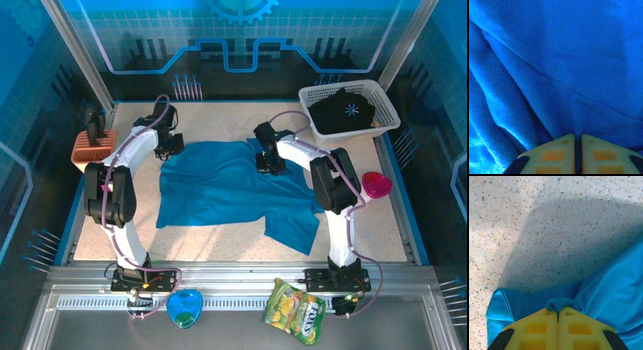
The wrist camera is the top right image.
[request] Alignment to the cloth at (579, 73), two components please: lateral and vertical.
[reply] The sideways and vertical offset from the gripper's axis to the cloth at (579, 73) is 0 millimeters right and 44 millimeters up.
